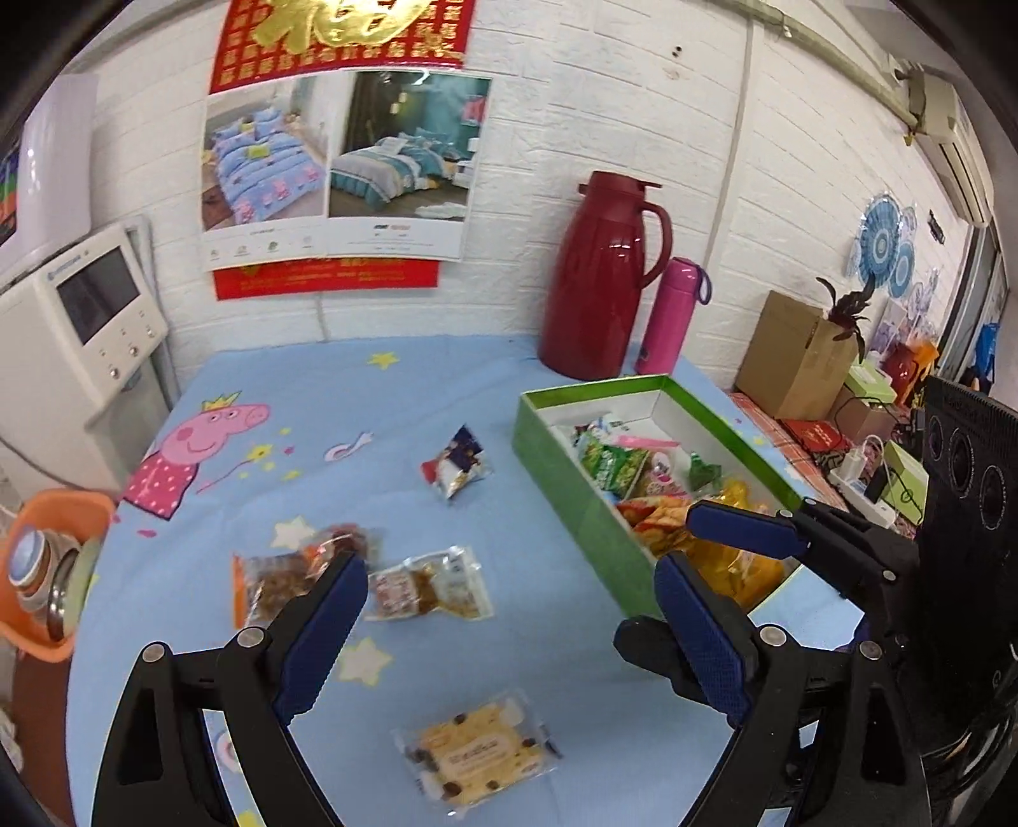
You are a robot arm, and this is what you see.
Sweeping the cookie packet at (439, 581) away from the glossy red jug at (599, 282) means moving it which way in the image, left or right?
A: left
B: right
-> A
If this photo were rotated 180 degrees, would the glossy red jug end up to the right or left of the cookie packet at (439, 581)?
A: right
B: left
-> B
